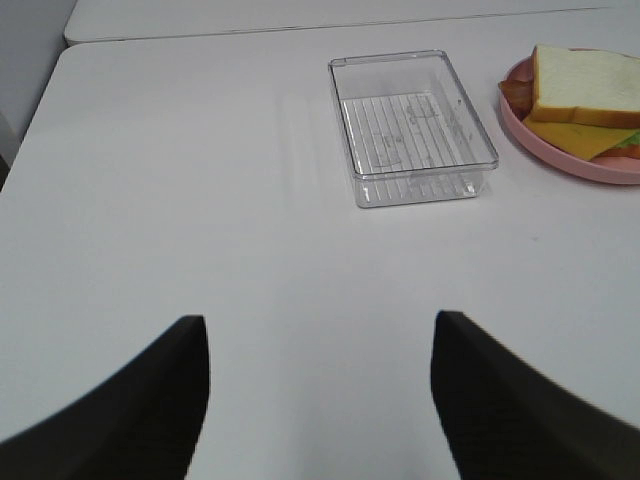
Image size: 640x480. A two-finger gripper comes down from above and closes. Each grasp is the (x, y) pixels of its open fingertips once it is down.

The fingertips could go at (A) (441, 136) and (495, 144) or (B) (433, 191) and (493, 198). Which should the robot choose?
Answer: A

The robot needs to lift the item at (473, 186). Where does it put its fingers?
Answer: [[431, 112], [480, 112]]

